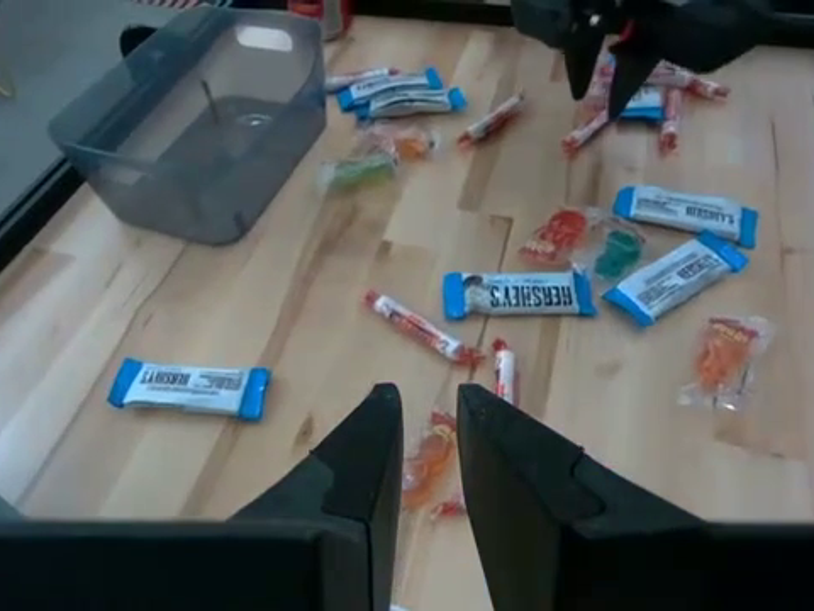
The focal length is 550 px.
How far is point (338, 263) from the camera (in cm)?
38.9
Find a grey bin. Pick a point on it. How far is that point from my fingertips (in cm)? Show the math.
Where the fingertips would meet: at (430, 406), depth ~ 11.0 cm
Grey bin: at (189, 134), depth ~ 49.2 cm
Ahead = object depth - fingertip depth = 49.2 - 11.0 = 38.2 cm
Right of the fingertips ~ -18.1 cm
Down from the fingertips ~ -17.7 cm
Total distance = sqrt(ahead**2 + right**2 + down**2) = sqrt(38.2**2 + (-18.1)**2 + (-17.7)**2) = 45.8 cm
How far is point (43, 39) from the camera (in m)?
2.592
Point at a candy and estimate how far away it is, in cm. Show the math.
Position in the image: (414, 325)
Edges: (364, 296), (477, 362)
Size in pixels = sqrt((477 - 364)**2 + (362 - 296)**2) = 131 px
True size ~ 8.6 cm
Distance = focal length * true size / size in pixels = 550 * 8.6 / 131 = 36.1 cm
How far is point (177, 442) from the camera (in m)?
0.317
